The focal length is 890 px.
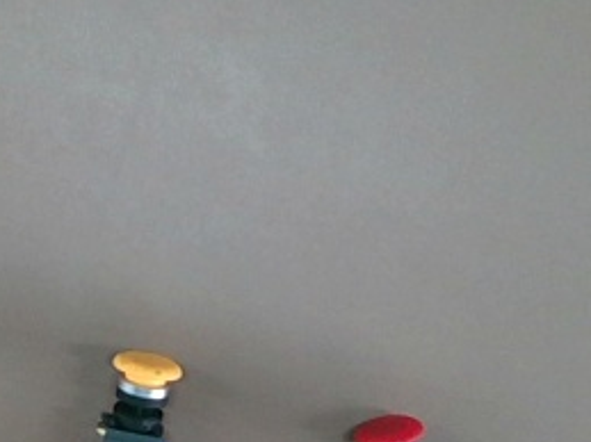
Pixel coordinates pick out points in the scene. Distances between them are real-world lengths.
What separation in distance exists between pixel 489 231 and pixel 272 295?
0.127 meters

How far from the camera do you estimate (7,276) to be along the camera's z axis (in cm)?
48.9

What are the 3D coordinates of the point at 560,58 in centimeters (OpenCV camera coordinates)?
(14.2, -8.9, 52.8)

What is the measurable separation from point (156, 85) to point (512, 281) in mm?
230

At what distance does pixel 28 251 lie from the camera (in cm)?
49.1

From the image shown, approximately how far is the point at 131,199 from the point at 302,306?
11.5 cm

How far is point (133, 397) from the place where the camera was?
0.472m

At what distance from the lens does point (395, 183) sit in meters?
0.518

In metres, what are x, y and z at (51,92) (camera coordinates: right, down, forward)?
(-0.138, -0.073, 0.491)

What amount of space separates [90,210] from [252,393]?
0.141 meters

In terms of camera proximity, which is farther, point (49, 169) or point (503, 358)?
point (503, 358)

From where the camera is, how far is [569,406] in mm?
534

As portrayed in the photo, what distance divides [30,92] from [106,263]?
0.106 metres

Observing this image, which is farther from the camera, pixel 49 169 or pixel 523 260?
pixel 523 260

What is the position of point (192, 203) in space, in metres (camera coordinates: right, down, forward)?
(-0.059, -0.009, 0.503)

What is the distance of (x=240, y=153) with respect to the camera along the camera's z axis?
50.6cm

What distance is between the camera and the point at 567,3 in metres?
0.528

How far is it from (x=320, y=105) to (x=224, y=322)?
13.3 cm

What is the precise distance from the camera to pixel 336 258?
514 mm

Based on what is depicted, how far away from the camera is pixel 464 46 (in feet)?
1.709
